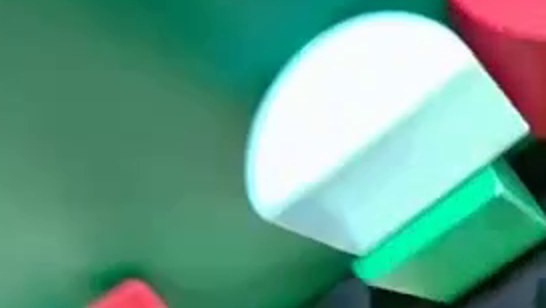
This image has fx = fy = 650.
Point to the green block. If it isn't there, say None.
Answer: (461, 239)
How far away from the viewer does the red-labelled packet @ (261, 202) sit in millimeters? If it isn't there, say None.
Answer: None
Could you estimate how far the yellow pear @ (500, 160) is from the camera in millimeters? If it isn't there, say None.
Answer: None
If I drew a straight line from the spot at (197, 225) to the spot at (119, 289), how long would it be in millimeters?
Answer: About 20 millimetres.
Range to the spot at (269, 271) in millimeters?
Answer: Looks like 150 millimetres.
